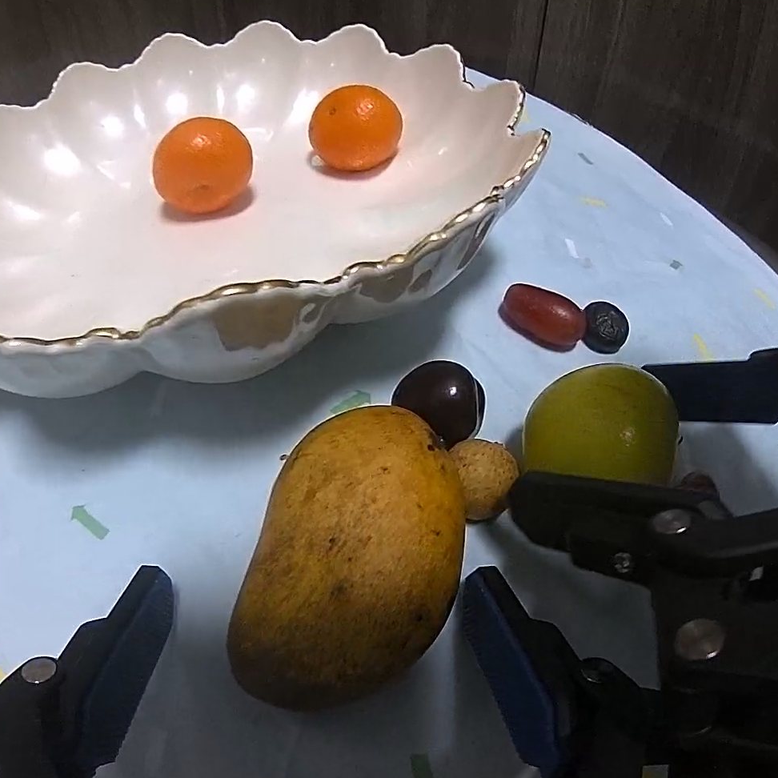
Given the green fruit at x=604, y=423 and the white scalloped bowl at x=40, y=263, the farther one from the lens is the white scalloped bowl.
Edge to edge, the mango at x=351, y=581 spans 45 mm.
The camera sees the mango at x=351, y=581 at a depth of 96 mm.
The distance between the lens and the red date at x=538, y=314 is 162 mm.
